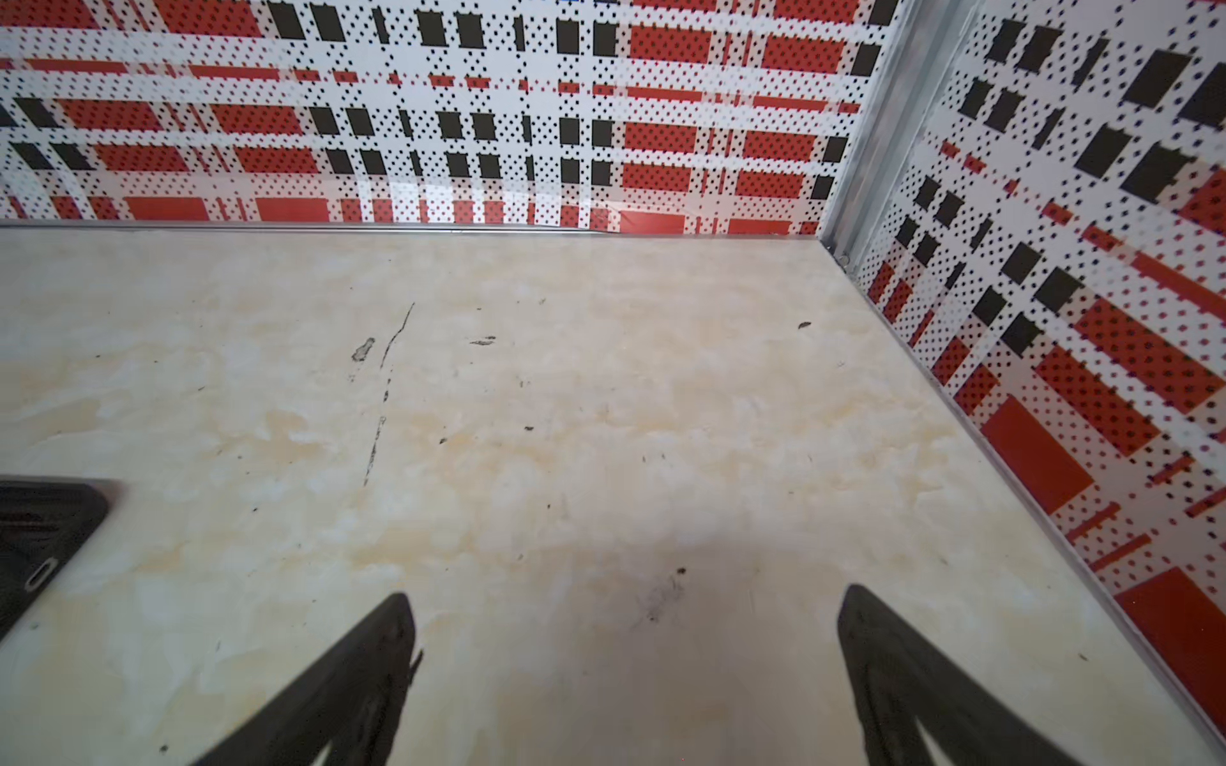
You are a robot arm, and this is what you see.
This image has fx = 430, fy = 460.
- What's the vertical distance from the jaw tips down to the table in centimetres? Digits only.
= 9.0
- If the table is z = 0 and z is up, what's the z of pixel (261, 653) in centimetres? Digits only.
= 0.0
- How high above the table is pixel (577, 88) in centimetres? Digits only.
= 9.8
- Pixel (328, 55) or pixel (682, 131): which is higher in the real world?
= pixel (328, 55)
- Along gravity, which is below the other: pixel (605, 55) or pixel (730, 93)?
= pixel (730, 93)
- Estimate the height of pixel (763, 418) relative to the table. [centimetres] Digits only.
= 0.0
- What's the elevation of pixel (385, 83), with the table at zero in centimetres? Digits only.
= 9.4
